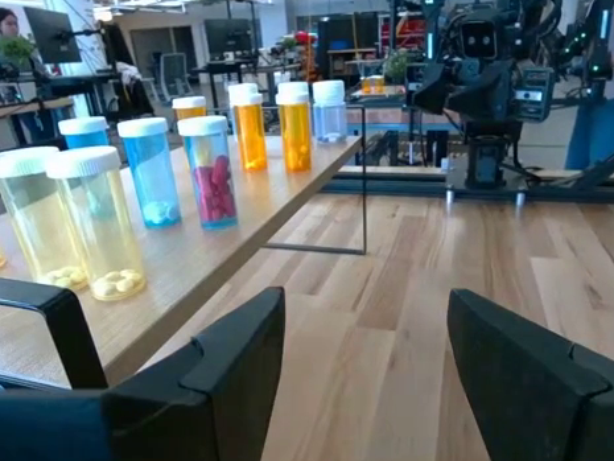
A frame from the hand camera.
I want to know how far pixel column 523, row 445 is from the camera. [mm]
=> 71 mm, roughly.
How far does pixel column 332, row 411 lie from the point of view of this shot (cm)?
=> 30.9 cm from the camera.
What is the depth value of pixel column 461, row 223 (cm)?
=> Pixel column 461, row 223 sits about 60.3 cm away.
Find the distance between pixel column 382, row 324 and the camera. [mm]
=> I'd say 399 mm.
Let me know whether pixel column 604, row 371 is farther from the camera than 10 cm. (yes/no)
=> No.
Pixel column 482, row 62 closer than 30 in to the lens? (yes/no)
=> Yes.
